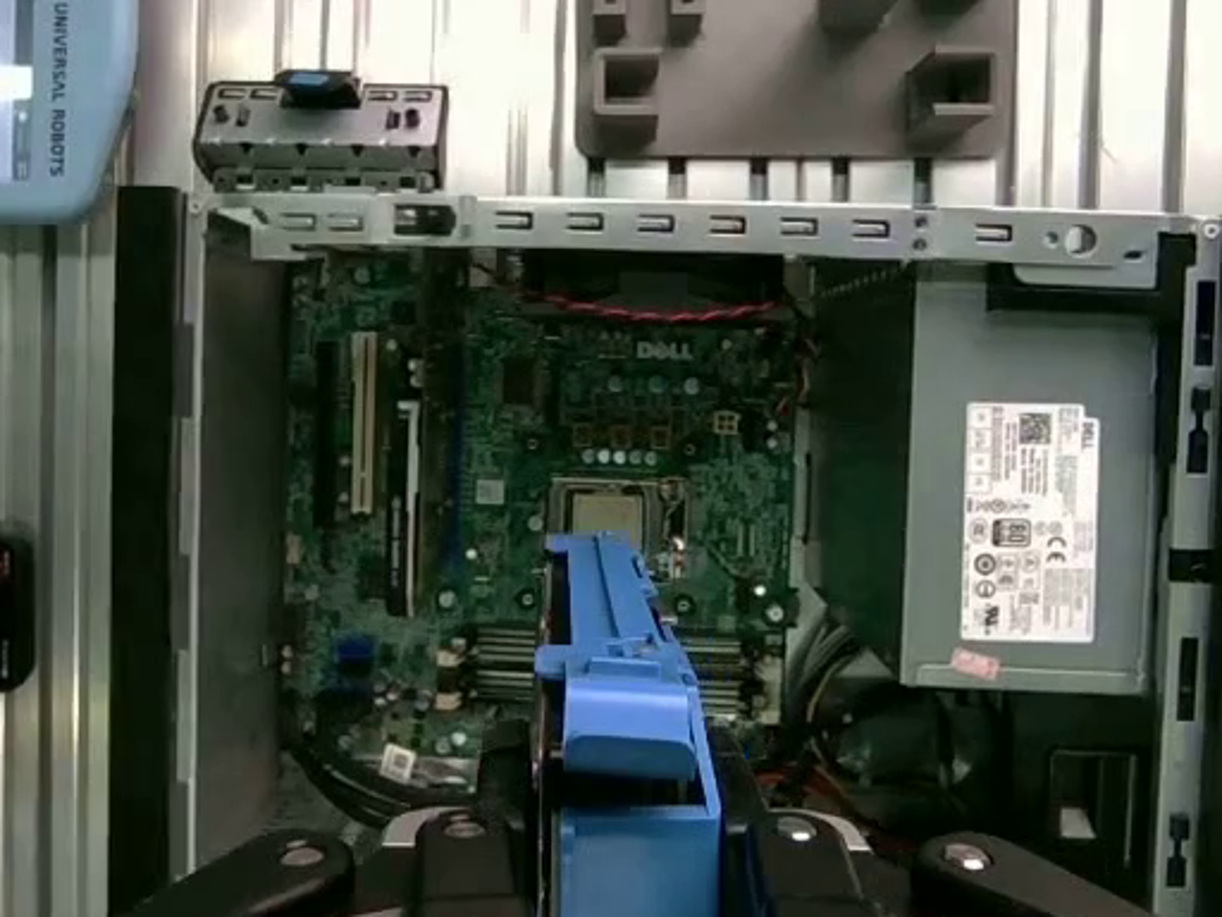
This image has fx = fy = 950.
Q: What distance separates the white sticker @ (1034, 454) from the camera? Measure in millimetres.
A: 303 millimetres
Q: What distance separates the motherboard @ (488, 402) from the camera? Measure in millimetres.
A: 452 millimetres
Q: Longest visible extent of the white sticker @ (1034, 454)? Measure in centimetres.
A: 7.7 centimetres
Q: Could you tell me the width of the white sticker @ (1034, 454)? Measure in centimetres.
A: 4.2 centimetres
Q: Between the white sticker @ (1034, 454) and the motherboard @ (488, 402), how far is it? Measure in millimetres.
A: 239 millimetres
